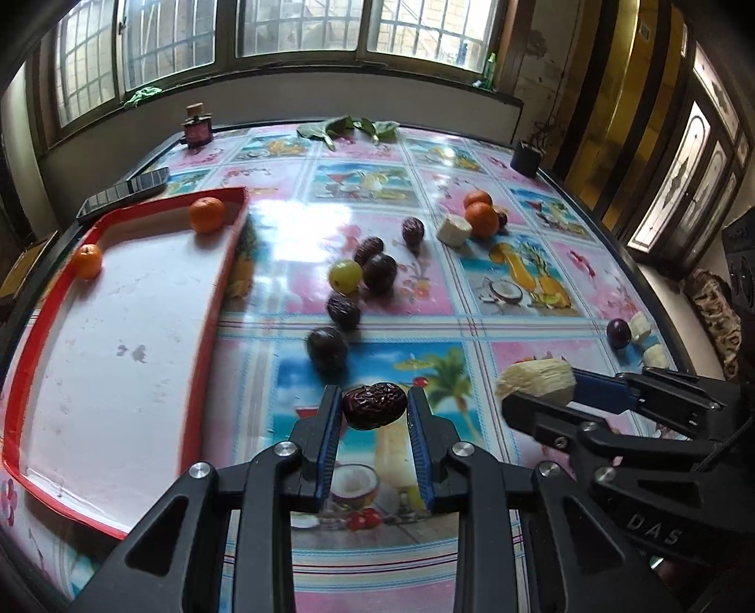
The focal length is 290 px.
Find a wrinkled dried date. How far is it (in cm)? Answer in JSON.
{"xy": [371, 407], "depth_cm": 11.1}
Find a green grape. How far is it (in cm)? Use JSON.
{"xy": [344, 275], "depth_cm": 20.0}
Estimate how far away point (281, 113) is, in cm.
96.8
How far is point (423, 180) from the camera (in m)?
0.354
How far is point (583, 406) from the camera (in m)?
0.168
